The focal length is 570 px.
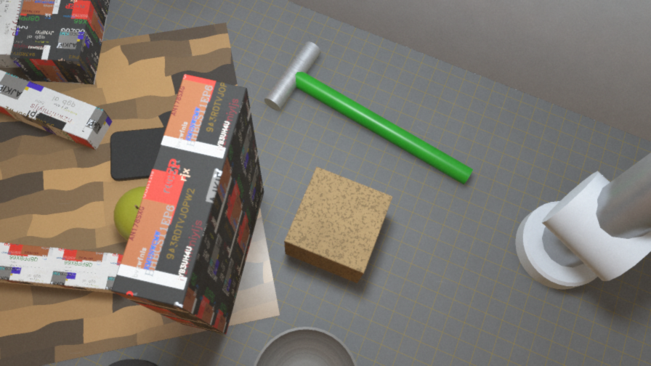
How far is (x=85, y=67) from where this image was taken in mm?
784

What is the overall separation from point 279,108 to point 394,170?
0.602 feet

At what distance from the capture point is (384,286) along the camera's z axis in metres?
0.751

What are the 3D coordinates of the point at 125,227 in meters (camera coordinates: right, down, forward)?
(-0.243, 0.054, 0.697)

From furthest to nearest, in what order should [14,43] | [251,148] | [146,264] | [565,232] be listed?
1. [14,43]
2. [565,232]
3. [251,148]
4. [146,264]

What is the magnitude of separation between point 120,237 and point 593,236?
57.8 centimetres

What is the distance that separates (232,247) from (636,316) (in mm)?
539

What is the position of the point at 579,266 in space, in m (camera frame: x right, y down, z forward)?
(0.326, 0.107, 0.737)

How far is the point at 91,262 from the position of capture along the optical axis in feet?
2.314

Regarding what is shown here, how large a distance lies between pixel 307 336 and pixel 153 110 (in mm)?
382

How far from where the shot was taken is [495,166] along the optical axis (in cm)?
81.3

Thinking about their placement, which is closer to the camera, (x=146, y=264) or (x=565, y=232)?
(x=146, y=264)

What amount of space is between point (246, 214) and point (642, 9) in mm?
632

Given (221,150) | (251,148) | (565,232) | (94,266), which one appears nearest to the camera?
(221,150)

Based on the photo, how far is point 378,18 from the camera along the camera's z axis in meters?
1.078

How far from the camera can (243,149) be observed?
0.548 metres

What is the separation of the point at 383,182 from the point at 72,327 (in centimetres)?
44.2

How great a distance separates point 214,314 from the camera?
596 millimetres

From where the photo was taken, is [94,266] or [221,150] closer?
[221,150]

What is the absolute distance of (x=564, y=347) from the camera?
0.738 meters

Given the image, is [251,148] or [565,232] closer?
[251,148]

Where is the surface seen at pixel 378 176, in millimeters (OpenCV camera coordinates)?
(74, -10, 800)

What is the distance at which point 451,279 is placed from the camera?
2.488 feet
